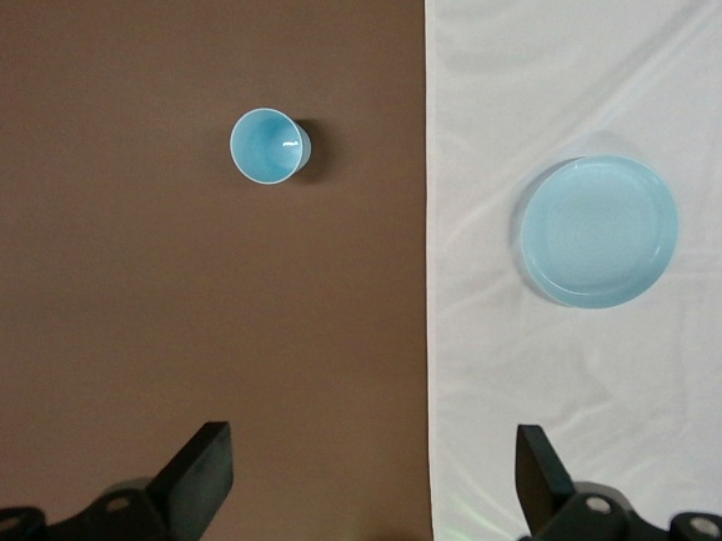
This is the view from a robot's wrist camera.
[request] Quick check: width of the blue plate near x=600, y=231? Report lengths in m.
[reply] 0.194 m
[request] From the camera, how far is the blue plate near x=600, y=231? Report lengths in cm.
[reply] 58.4 cm
